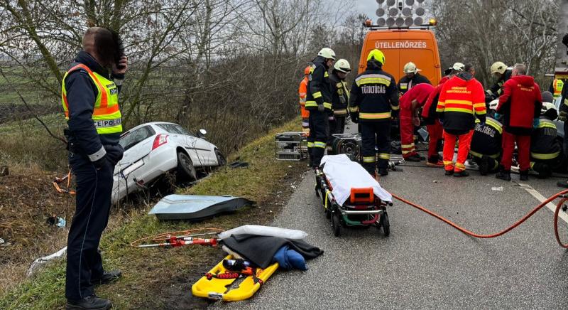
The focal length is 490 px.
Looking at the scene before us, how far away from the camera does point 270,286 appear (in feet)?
13.6

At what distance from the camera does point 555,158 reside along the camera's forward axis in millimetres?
8406

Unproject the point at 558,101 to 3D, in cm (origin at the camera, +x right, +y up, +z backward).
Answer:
(580, 113, -1028)

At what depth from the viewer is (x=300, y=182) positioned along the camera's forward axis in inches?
330

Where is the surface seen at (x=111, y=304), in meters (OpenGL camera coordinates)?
(-1.32, -1.14, -3.72)

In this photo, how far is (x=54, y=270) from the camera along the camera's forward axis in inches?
176

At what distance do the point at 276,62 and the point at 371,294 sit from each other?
1966 centimetres

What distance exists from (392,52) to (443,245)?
7365 millimetres

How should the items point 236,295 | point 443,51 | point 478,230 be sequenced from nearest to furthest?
point 236,295
point 478,230
point 443,51

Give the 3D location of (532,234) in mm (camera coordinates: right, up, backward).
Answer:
(2764, -887, -5398)

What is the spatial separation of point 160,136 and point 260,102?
33.4 feet

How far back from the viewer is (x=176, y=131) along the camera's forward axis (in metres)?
10.7

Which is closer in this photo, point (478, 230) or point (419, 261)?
point (419, 261)

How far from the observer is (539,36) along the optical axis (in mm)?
26984

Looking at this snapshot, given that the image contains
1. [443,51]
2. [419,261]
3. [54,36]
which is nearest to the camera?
[419,261]

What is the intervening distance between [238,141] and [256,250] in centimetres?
1227

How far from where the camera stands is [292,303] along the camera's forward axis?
385 cm

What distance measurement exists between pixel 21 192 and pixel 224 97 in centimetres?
764

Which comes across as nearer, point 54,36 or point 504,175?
point 504,175

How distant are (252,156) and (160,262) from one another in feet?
22.9

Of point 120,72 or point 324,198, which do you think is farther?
point 324,198

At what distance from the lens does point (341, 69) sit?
31.9ft

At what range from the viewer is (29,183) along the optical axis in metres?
11.1
